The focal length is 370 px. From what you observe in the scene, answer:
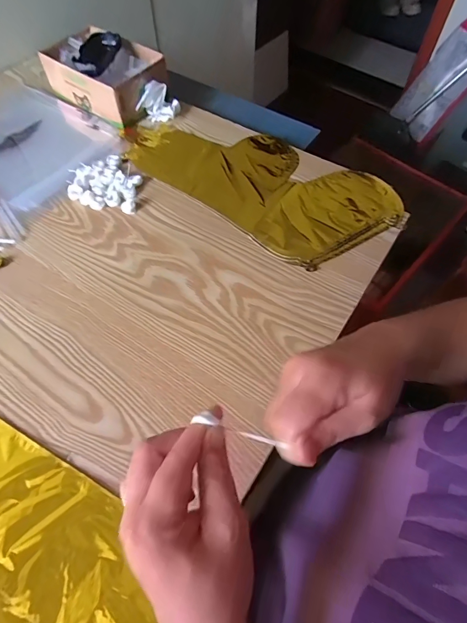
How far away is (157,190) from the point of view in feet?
1.83

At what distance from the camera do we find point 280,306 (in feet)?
1.48

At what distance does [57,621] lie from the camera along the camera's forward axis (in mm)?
296

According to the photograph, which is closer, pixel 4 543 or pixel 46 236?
pixel 4 543

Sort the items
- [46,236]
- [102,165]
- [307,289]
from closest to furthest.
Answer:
1. [307,289]
2. [46,236]
3. [102,165]

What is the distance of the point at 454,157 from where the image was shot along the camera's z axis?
1723 millimetres

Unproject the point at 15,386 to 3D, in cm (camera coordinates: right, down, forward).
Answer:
(-23.4, 8.1, 40.0)

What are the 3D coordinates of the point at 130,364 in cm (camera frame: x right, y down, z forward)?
(-11.5, 5.9, 41.3)

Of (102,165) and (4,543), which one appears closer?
(4,543)

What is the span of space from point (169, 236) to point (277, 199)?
0.550 ft

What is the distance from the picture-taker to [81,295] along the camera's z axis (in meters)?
0.46

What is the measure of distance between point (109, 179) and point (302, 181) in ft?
0.98

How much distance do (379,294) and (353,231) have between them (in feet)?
1.57

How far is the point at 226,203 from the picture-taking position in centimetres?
54.4

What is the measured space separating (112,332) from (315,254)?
0.918 feet

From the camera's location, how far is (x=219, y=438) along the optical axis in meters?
0.23

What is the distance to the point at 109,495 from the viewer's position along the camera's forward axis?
1.123 feet

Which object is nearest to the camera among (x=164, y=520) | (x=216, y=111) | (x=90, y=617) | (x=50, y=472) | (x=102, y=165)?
(x=164, y=520)

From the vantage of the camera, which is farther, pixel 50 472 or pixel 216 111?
pixel 216 111

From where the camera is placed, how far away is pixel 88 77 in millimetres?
586

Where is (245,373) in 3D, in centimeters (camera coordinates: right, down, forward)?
(1.4, 6.9, 40.5)

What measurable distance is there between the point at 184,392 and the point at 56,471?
14.0 centimetres

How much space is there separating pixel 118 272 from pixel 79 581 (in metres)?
0.33
